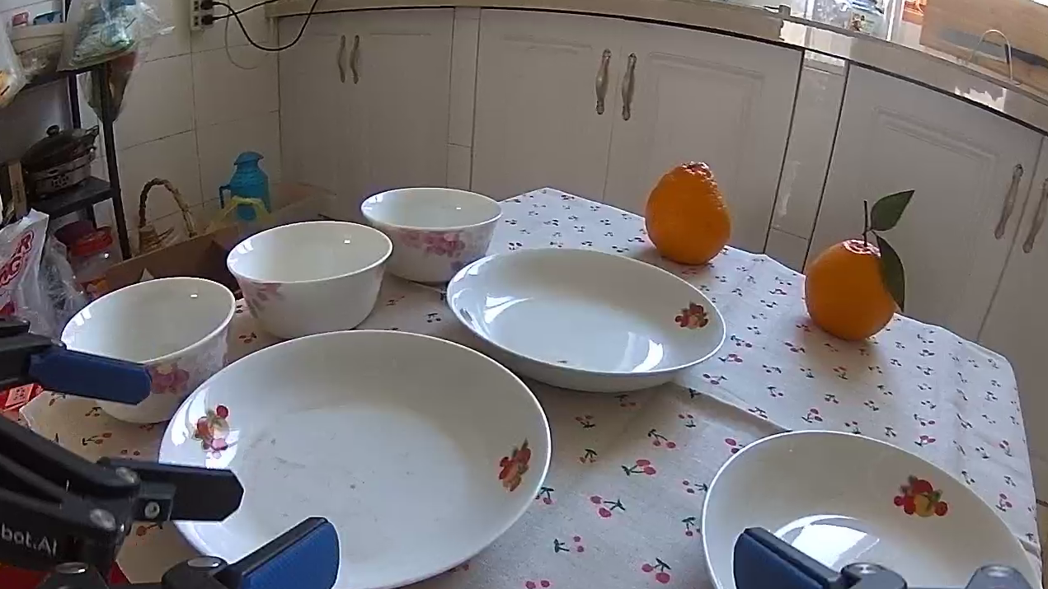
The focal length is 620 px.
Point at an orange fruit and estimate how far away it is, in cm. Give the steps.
Position in the image: (689, 223)
Edge pixels: (665, 173), (706, 261)
Size in pixels = √((706 - 665)² + (261 - 173)²) = 97 px
Actual size ≈ 8.9 cm
Distance = focal length · actual size / size in pixels = 620 · 8.9 / 97 = 56.9 cm
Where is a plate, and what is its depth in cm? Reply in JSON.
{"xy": [405, 439], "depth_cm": 30.9}
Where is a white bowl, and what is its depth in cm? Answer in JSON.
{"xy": [295, 257], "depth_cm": 41.5}
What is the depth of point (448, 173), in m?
1.512
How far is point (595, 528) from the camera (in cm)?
27.5
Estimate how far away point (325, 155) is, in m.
1.764
